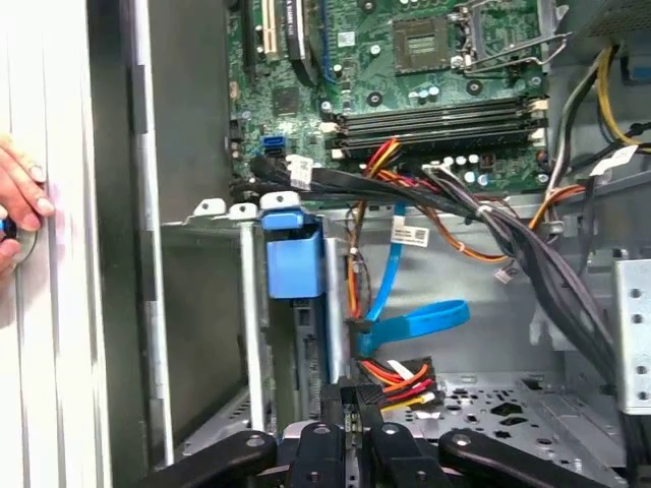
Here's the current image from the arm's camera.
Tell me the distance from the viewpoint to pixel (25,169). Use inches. 14.8 in from the camera.
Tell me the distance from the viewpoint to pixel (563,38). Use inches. 10.6 in from the camera.
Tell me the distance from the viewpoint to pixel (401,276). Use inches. 12.9 in from the camera.
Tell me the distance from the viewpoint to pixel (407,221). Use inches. 10.8 in from the camera.
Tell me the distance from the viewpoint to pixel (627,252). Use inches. 8.1 in from the camera.
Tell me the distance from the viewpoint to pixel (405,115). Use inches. 12.0 in from the camera.
